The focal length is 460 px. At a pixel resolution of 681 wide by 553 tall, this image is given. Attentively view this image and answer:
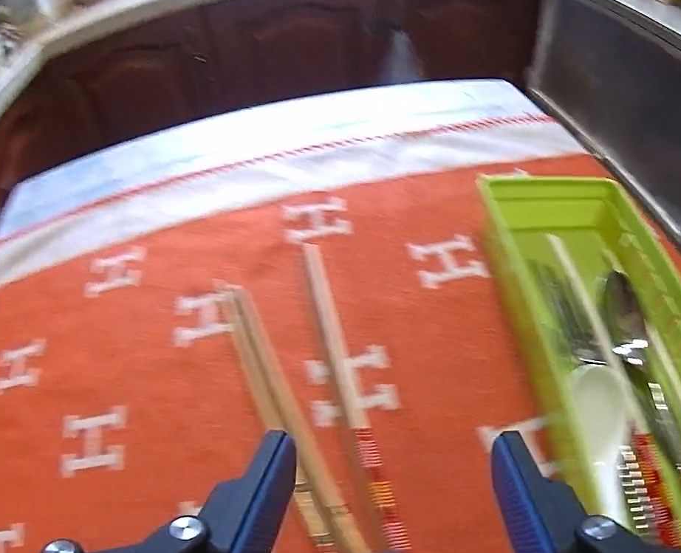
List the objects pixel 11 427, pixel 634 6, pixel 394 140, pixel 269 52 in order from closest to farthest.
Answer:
pixel 11 427 → pixel 394 140 → pixel 634 6 → pixel 269 52

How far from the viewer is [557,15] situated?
80.9 centimetres

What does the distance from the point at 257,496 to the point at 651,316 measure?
0.295 meters

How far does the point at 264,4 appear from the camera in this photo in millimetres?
784

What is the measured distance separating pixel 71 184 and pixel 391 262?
0.396 meters

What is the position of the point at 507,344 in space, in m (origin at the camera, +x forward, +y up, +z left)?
(0.273, -0.042, -0.106)

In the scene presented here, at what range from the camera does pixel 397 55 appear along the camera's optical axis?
904mm

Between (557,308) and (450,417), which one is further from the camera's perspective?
(557,308)

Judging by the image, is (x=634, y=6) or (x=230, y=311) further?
(x=634, y=6)

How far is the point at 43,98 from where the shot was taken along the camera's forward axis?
0.729 m

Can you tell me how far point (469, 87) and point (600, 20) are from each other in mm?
455

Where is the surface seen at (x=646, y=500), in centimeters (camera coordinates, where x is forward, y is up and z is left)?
(18.4, -12.1, -16.6)

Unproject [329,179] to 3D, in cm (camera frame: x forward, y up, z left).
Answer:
(40.0, 8.6, 1.1)

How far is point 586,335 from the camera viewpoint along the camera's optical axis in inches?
10.13

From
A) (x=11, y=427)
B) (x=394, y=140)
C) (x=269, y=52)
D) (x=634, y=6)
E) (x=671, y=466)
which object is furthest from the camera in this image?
(x=269, y=52)

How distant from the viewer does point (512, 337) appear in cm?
27.6

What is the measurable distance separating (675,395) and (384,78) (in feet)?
2.944

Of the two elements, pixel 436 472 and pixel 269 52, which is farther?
pixel 269 52

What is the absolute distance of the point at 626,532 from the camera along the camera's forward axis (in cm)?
6.3

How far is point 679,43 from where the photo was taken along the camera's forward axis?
1.636 ft

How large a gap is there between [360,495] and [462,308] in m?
0.140

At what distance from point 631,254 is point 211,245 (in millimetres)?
327

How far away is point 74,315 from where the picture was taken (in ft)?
1.060
